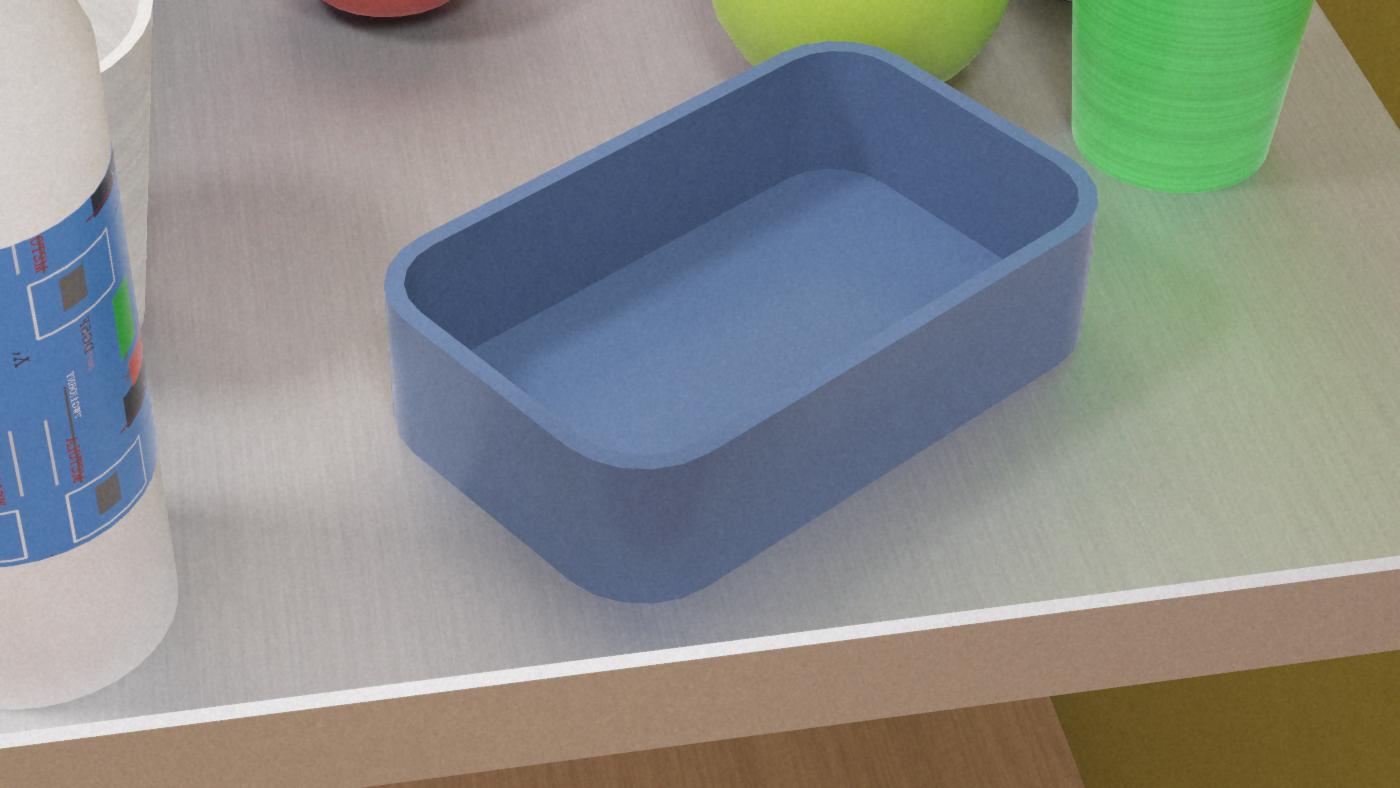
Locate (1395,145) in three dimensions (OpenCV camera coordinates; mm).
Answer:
(179, -64, 721)

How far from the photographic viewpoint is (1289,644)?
615 mm

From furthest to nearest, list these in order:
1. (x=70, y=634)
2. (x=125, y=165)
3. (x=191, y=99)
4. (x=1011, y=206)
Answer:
1. (x=191, y=99)
2. (x=1011, y=206)
3. (x=125, y=165)
4. (x=70, y=634)

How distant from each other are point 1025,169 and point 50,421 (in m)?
0.246

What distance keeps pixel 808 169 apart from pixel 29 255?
0.833ft

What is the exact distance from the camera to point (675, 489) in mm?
572

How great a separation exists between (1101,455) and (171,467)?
20.8 centimetres

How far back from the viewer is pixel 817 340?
653 millimetres

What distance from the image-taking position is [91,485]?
1.768ft

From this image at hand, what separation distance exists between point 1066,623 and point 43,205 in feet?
0.768

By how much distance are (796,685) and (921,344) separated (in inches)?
3.09

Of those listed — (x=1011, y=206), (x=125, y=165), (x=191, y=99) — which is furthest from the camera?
(x=191, y=99)

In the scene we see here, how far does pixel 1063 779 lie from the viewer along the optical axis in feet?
5.560

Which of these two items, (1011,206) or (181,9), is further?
(181,9)

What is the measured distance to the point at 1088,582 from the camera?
0.598 m

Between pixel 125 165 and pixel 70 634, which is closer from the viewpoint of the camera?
pixel 70 634

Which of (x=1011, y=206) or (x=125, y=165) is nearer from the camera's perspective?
(x=125, y=165)

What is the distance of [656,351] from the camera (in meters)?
0.649

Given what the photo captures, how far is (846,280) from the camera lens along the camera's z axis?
0.670m

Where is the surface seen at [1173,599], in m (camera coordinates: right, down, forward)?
(0.101, 0.044, 0.598)

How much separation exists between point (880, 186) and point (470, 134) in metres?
0.107

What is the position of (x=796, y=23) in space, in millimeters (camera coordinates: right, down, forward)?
(24, -91, 690)

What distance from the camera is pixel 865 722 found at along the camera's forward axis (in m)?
1.728
